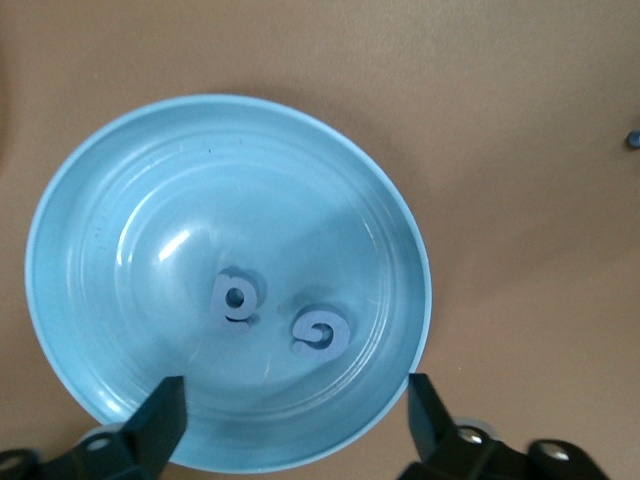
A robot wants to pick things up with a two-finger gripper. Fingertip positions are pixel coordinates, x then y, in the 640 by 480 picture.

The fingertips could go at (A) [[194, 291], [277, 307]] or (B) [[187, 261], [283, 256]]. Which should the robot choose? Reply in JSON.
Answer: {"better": "A", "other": "slips"}

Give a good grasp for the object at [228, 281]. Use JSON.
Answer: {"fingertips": [[193, 296], [277, 308]]}

